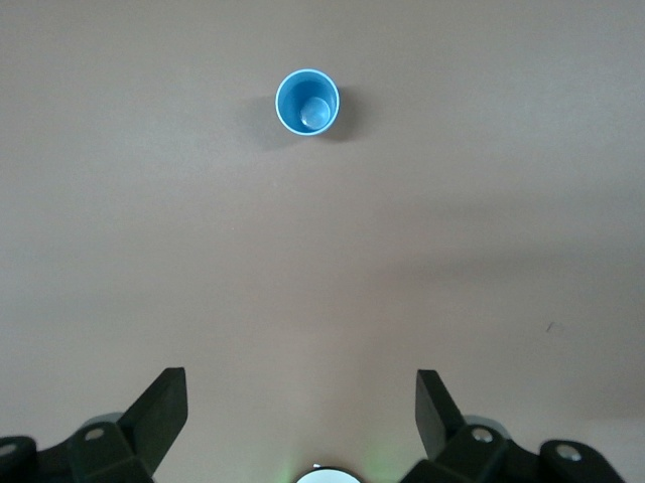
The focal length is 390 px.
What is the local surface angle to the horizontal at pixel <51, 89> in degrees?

About 0 degrees.

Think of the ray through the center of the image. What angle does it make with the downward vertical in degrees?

About 11 degrees.

